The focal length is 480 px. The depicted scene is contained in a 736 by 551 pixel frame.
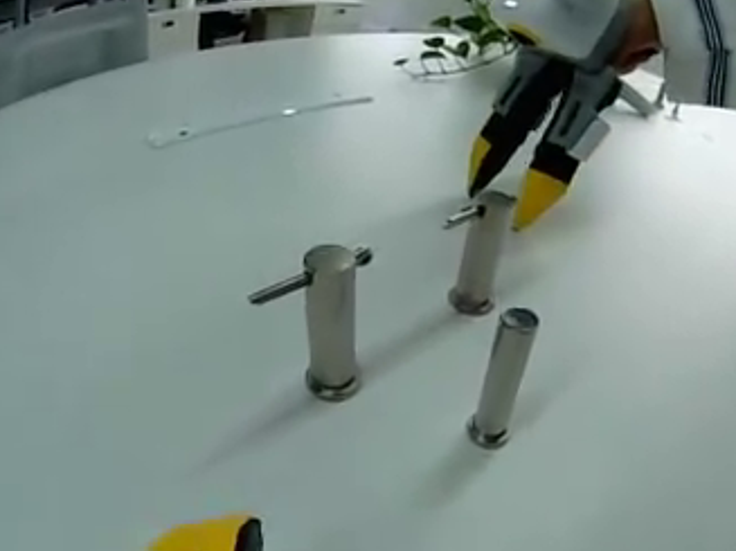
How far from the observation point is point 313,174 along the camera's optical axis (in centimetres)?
39.3

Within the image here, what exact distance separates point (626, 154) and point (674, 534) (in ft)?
1.71

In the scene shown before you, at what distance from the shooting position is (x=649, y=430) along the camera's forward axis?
0.18 m

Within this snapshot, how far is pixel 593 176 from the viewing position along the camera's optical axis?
44.5cm

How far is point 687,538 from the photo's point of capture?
0.14 meters

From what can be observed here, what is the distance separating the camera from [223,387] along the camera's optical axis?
0.21 m

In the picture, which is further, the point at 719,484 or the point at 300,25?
the point at 300,25

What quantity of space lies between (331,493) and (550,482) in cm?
8.6

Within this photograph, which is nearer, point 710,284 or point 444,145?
point 710,284

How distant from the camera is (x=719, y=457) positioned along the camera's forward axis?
0.17 metres

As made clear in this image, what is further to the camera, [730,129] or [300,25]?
[300,25]

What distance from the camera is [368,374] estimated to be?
8.48 inches

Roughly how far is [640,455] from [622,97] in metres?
0.83

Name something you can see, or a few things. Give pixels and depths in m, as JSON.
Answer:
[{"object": "bare post", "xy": [498, 374], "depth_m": 0.162}]

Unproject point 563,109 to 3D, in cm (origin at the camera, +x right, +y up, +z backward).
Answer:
(12.5, 11.6, -29.0)

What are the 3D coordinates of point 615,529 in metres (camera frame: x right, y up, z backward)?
(0.089, -0.098, -0.145)

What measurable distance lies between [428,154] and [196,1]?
10.454ft

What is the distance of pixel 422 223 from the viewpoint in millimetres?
333
